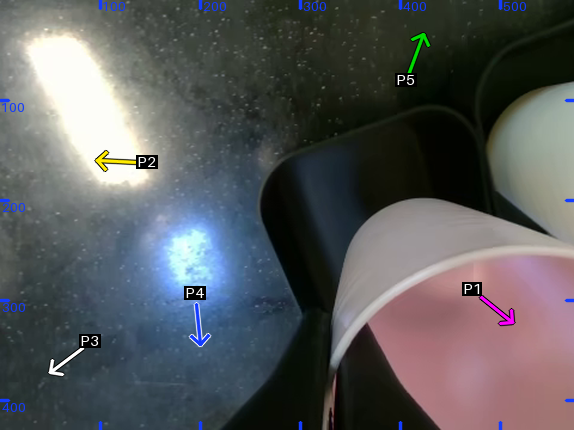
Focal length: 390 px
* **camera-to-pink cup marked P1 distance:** 130mm
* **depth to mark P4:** 211mm
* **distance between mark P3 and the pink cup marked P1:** 221mm
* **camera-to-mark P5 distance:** 177mm
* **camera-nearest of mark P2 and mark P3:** Mark P2
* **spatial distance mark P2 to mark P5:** 160mm
